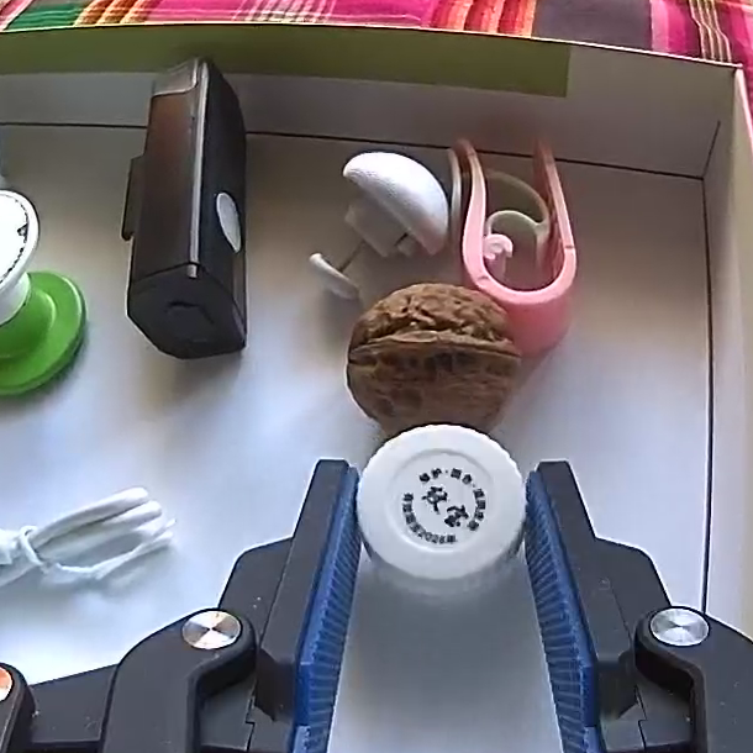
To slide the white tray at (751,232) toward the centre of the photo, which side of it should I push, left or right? right
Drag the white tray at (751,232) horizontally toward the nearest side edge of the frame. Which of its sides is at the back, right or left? left
